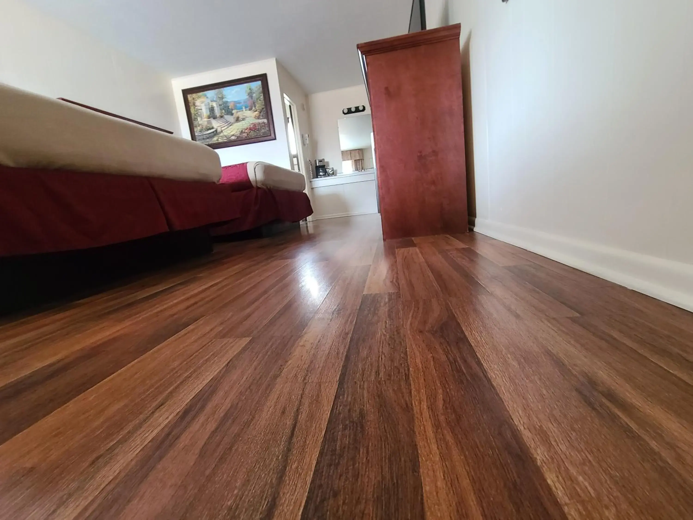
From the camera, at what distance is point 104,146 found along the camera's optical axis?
122 cm

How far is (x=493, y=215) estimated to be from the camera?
1562mm

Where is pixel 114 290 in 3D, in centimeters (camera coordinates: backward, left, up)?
(-124, 90, -12)

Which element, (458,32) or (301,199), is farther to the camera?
(301,199)

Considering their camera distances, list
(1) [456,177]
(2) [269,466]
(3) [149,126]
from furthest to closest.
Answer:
(3) [149,126]
(1) [456,177]
(2) [269,466]

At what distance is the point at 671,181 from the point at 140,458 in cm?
88

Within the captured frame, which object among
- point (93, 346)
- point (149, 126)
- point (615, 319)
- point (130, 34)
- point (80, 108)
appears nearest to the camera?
point (615, 319)

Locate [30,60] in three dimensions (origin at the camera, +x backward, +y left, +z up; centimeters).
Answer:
(-282, 277, 174)

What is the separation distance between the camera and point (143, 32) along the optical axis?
3.44m

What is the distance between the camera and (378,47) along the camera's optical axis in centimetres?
175

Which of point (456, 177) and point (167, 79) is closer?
point (456, 177)

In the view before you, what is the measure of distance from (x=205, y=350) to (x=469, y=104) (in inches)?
75.7

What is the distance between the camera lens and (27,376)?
22.0 inches

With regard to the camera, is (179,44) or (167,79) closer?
(179,44)

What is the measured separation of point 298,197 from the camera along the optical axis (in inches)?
144

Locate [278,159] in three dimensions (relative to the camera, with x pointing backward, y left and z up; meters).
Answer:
(-4.53, 0.95, 1.42)

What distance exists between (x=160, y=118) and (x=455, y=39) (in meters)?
4.08

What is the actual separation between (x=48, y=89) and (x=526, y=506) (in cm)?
433

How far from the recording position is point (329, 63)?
4.57 metres

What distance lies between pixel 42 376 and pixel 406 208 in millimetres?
1644

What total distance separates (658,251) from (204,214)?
1796mm

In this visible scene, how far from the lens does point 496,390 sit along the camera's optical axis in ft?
1.20

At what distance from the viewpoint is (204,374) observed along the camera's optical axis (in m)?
0.49
